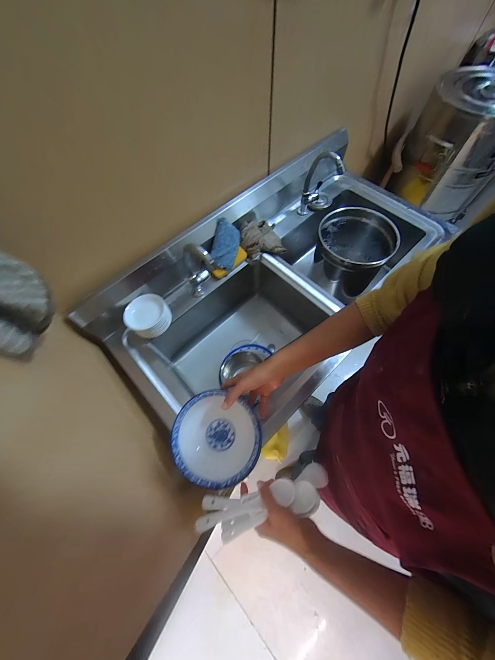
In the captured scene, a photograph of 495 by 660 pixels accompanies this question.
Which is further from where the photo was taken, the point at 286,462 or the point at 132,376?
the point at 286,462

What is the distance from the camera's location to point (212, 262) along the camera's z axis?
0.514m

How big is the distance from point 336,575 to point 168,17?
920mm

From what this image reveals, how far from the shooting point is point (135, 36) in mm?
490

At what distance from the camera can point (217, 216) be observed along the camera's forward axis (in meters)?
0.649

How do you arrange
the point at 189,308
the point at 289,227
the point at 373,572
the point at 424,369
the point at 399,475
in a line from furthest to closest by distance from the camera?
the point at 289,227
the point at 189,308
the point at 373,572
the point at 399,475
the point at 424,369

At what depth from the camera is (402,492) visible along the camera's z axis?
0.649 feet

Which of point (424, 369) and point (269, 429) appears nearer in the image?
point (424, 369)

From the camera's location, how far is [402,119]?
1.059 metres

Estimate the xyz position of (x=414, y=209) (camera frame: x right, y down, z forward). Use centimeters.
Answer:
(54.7, -39.5, 78.4)

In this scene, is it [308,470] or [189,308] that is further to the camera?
[189,308]

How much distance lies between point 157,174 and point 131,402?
827mm

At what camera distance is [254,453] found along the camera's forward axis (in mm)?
416

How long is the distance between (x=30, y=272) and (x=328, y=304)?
1.973 feet

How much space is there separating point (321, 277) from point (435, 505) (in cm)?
82.0

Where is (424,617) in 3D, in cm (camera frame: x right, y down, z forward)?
(19.3, 31.5, 26.2)

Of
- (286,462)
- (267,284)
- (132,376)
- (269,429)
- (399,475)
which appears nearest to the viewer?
(399,475)

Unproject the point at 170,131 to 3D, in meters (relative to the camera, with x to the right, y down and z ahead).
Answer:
(-0.235, -0.603, 0.726)

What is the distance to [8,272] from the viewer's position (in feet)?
0.936

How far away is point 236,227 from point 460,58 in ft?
4.454

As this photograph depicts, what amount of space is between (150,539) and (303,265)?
88.3 cm

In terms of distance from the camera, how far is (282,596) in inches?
37.90

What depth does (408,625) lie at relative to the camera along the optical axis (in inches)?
10.32
